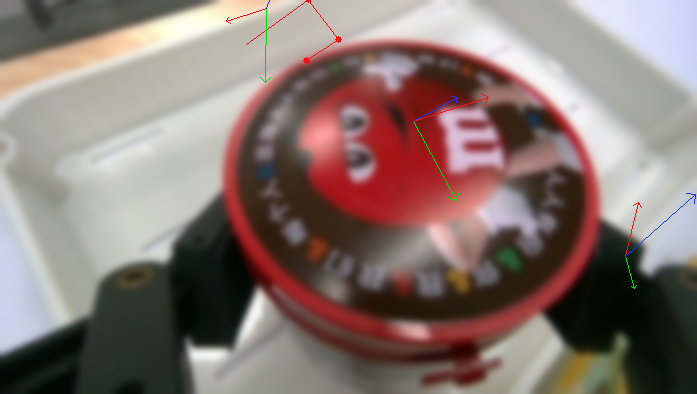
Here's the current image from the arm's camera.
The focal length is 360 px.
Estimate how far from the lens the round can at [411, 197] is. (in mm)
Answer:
approximately 62 mm
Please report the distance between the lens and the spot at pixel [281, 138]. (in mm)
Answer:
approximately 69 mm
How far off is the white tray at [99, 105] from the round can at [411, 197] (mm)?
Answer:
approximately 173 mm
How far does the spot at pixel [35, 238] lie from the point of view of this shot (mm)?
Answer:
approximately 122 mm
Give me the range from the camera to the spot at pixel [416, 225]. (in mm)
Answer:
approximately 59 mm
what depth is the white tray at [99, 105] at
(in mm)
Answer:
approximately 168 mm
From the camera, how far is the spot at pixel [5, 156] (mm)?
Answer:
approximately 133 mm
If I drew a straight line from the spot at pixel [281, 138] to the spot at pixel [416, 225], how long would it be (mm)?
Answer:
approximately 31 mm
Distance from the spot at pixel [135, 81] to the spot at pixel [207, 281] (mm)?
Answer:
approximately 144 mm
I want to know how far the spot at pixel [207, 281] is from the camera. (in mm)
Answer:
approximately 71 mm
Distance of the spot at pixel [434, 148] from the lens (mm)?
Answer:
approximately 67 mm
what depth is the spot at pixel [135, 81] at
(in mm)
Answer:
approximately 171 mm
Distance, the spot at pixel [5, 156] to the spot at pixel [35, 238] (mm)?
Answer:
approximately 38 mm
